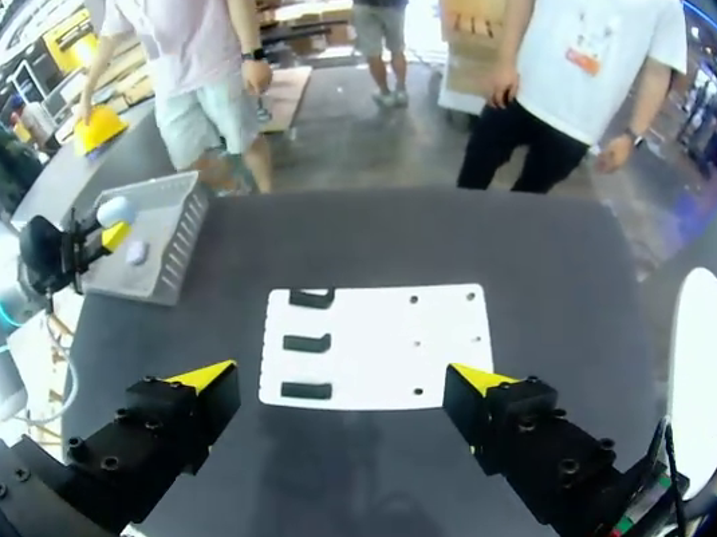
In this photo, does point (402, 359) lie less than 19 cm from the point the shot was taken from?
No.
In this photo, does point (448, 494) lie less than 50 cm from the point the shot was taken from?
Yes.
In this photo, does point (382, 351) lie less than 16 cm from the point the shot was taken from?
No.
